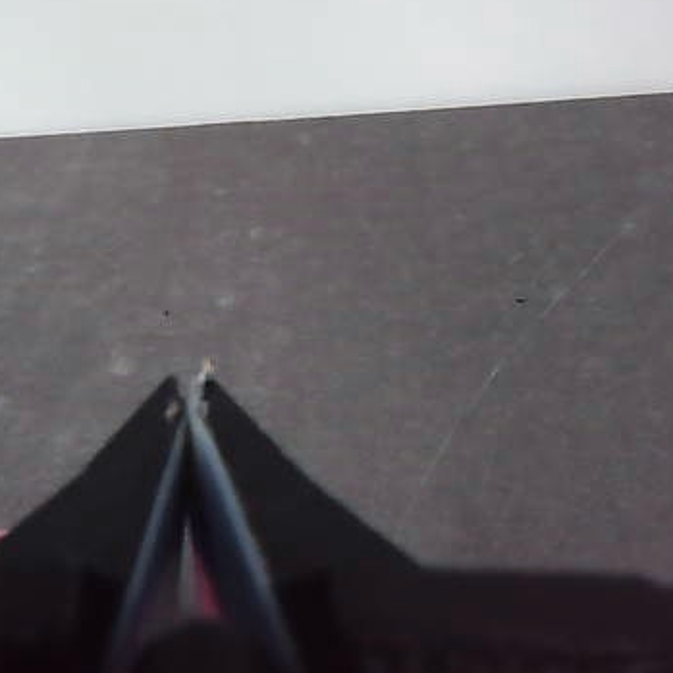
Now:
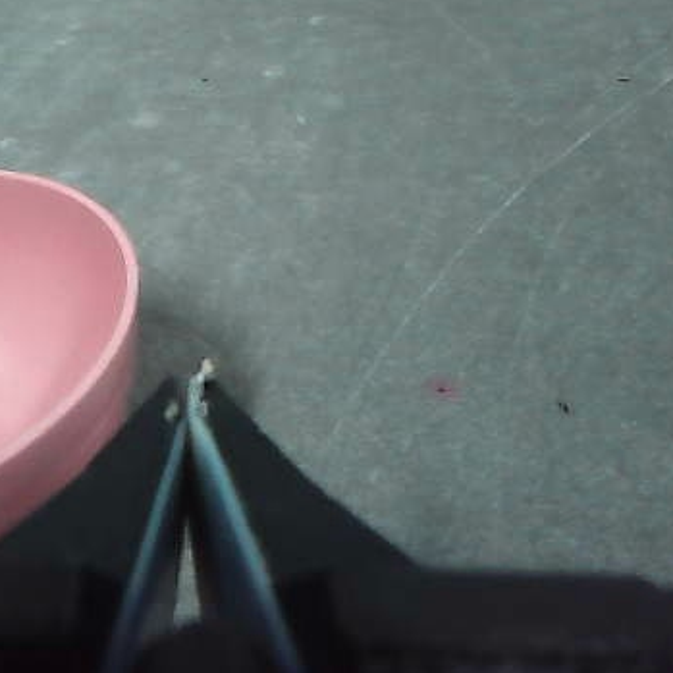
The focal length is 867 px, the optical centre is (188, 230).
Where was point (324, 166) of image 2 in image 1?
[285, 416]
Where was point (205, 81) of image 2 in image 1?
[168, 315]
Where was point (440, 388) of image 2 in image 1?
hidden
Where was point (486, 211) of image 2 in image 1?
[425, 462]
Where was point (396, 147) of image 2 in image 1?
[343, 390]
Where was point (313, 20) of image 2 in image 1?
[253, 233]
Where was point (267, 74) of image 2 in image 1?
[220, 303]
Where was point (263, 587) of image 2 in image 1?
on the gripper
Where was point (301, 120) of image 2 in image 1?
[258, 360]
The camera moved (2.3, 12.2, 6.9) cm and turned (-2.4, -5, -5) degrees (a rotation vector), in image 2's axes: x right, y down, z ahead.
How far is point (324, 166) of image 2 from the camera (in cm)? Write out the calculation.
In image 1: (285, 416)
Lens distortion: small
Without the rotation = (285, 416) rotated by (2.4, 5, 5) degrees = (346, 392)
Shift in y = 392 − 166 = 226 px
Pixels from centre = 392 − 230 = 162 px
Depth = (focal length × move down − pixels from centre × move ahead) / shift = (867 × 12.2 − 162 × 6.9) / 226 = (10577.4 − 1117.8) / 226 = 9459.6 / 226 = 41.9 cm
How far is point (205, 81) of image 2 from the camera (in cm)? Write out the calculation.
In image 1: (168, 315)
Lens distortion: small
Without the rotation = (168, 315) rotated by (2.4, 5, 5) degrees = (238, 280)
Shift in y = 280 − 81 = 199 px
Pixels from centre = 280 − 230 = 50 px
Depth = (focal length × move down − pixels from centre × move ahead) / shift = (867 × 12.2 − 50 × 6.9) / 199 = (10577.4 − 345) / 199 = 10232.4 / 199 = 51.4 cm
